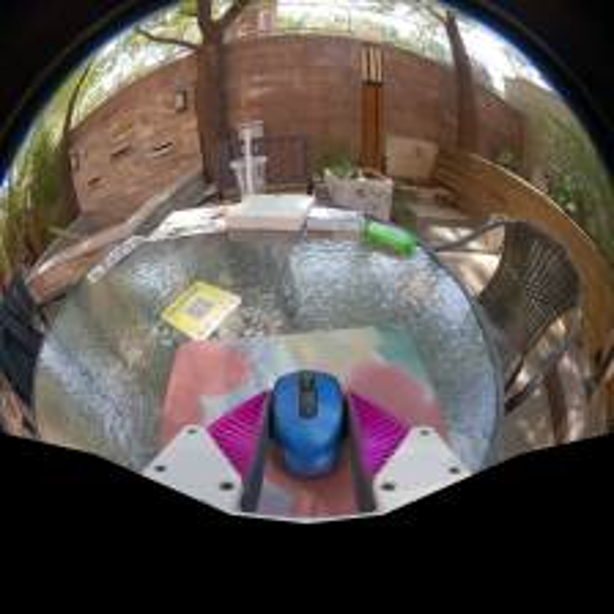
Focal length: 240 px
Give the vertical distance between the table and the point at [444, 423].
about 0.0 centimetres
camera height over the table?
about 20.0 centimetres
